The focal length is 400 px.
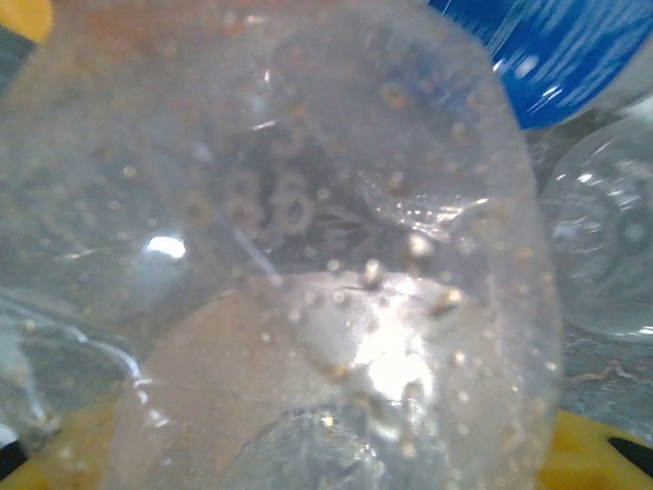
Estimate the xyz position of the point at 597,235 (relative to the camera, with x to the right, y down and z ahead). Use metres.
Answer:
(0.106, -0.003, 0.158)

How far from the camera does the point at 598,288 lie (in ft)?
0.537

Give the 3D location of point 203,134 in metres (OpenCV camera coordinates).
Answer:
(-0.044, -0.037, 0.138)

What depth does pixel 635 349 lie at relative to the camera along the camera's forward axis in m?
0.172

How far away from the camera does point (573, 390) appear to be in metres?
0.176

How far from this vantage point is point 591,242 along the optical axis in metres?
0.158

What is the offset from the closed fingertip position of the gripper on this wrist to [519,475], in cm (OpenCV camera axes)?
(2.8, 0.0, -3.5)

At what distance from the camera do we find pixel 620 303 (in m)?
0.166

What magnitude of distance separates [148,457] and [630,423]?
0.698ft

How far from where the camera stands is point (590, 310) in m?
0.166

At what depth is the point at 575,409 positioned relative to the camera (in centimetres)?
17.8

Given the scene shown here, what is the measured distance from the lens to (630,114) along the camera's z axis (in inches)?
5.77

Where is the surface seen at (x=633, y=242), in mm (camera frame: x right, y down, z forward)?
(122, 0, 159)

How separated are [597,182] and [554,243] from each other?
28 millimetres

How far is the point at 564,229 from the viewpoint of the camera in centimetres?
15.6

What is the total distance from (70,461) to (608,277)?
0.186m

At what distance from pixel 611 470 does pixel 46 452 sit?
81mm

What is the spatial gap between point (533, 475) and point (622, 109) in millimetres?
144

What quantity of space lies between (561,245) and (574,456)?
0.389 feet
